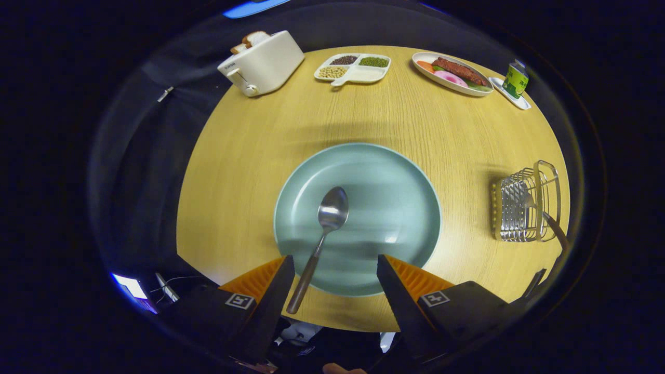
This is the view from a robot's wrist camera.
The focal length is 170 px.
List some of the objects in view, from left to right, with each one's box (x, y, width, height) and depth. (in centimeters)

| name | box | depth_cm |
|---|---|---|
| light green plate | [274, 143, 167, 154] | 19.9 |
| metal spoon | [286, 186, 63, 128] | 20.8 |
| white divided dish | [314, 53, 77, 34] | 26.5 |

